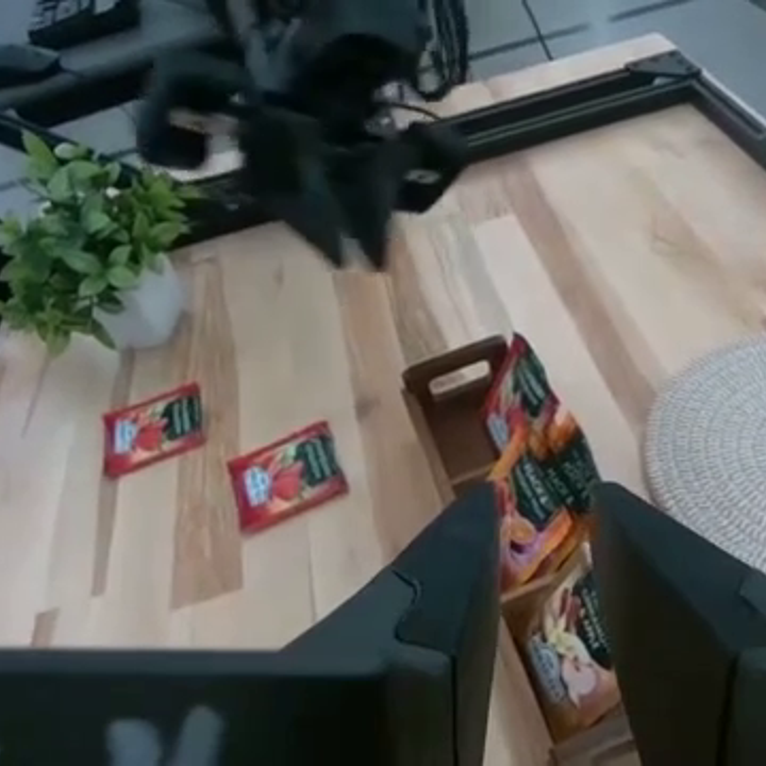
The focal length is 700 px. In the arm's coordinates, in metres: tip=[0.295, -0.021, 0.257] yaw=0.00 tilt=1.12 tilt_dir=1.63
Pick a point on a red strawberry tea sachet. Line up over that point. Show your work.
Red strawberry tea sachet: at (286, 477)
Where the gripper would land: below the picture
Offset right in the picture ~ -0.179 m
Offset up in the picture ~ 0.216 m
Picture right, in the arm's axes = (cos(yaw), sin(yaw)) = (cos(0.00), sin(0.00)) = (1.000, 0.000)
Picture up, in the arm's axes = (-sin(yaw), cos(yaw)) = (0.000, 1.000)
Move = offset right * picture right + offset up * picture up = -0.179 * (1.000, 0.000) + 0.216 * (0.000, 1.000) = (-0.179, 0.216) m
New position = tip + move = (0.295, -0.021) + (-0.179, 0.216) = (0.116, 0.195) m
Distance to move = sqrt((-0.179)**2 + 0.216**2) = 0.281 m
Lined up before moving (within 0.02 m)? 0.281 >= 0.02, so no
